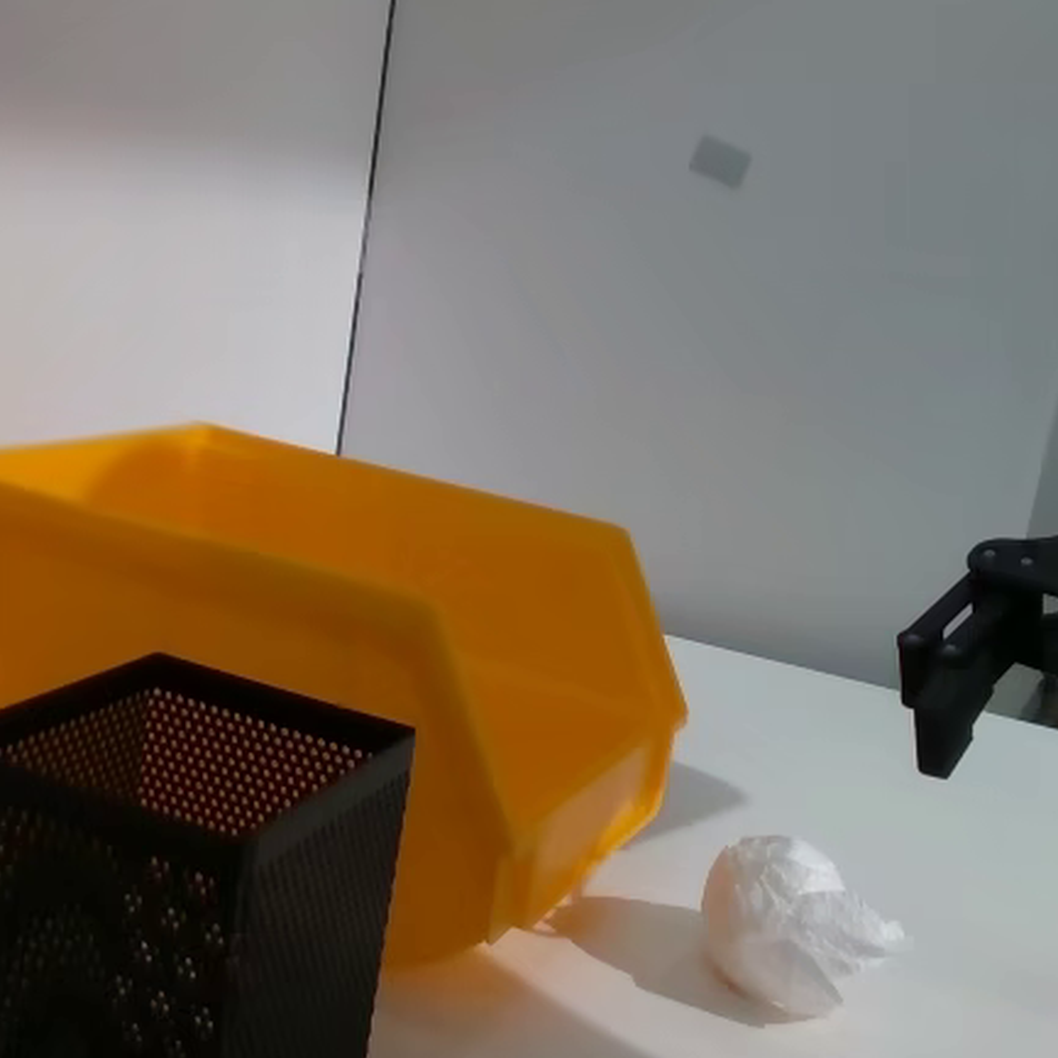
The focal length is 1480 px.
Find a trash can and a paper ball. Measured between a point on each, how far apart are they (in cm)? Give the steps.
Trash can: at (360, 614), depth ~ 40.4 cm
Paper ball: at (795, 924), depth ~ 44.5 cm
Difference in the image plane ~ 15.5 cm
Depth difference = 44.5 - 40.4 = 4.1 cm
Total distance = sqrt(difference in the image plane**2 + depth difference**2) = sqrt(15.5**2 + 4.1**2) = 16.0 cm
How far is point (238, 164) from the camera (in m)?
0.71
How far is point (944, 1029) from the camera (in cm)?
46.2
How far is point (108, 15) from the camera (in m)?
0.59
